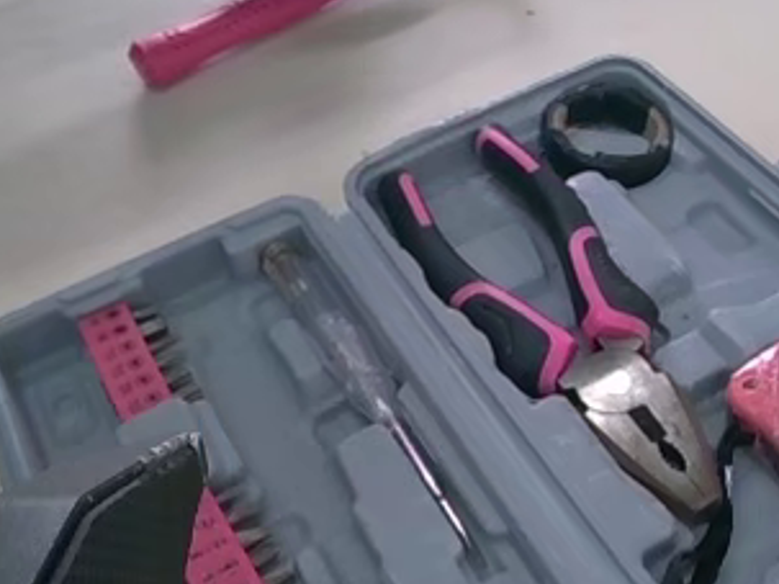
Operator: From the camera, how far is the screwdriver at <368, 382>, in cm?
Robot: Roughly 29.3 centimetres
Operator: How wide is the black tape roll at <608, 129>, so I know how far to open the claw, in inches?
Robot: Roughly 1.8 inches
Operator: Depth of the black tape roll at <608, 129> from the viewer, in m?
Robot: Roughly 0.358 metres
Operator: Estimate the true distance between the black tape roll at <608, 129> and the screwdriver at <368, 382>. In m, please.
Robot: Roughly 0.134 metres
